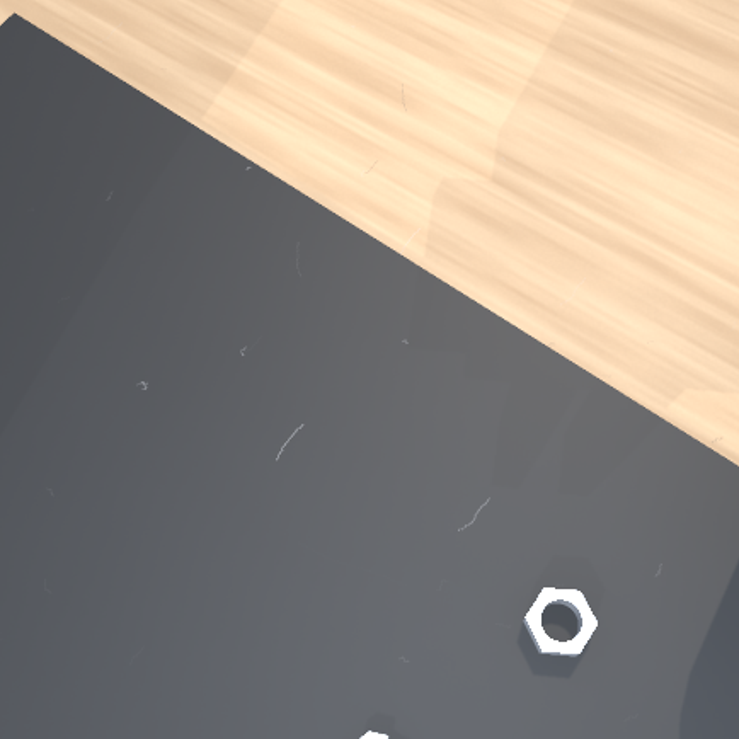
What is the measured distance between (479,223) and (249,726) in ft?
0.43

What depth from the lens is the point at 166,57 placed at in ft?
0.85

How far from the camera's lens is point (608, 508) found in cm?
19.6

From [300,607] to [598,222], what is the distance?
120mm

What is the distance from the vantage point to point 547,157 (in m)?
0.23

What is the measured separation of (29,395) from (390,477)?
0.09m

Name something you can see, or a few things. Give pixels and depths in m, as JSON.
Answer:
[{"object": "nut", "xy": [576, 607], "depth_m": 0.183}]

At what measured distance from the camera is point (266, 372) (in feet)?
0.71

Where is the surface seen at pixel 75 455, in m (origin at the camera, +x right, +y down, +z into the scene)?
(-0.070, 0.021, 0.213)

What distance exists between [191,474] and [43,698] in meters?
0.06

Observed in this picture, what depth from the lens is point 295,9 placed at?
0.26 meters

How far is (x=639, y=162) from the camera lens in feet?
0.76

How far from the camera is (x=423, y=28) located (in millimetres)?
254

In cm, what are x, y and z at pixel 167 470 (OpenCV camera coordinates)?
(-4.8, 2.4, 21.0)

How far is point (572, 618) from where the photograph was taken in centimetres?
18.8
